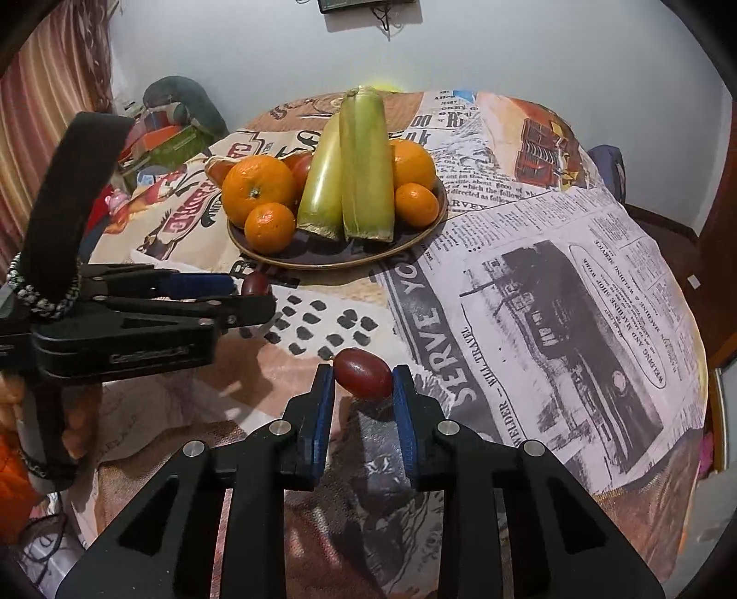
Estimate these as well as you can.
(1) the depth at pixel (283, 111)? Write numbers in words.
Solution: Forty-seven centimetres
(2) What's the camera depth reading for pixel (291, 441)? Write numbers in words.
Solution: Seven centimetres
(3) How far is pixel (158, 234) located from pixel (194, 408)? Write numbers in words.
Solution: Twenty-four centimetres
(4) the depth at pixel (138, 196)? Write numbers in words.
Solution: Thirty-three centimetres
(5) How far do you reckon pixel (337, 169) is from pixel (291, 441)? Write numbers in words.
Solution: Eighteen centimetres
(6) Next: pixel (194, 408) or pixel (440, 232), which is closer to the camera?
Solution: Pixel (194, 408)
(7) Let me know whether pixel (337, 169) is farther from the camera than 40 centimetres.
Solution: Nope
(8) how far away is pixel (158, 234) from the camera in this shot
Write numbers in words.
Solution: Twenty-seven centimetres
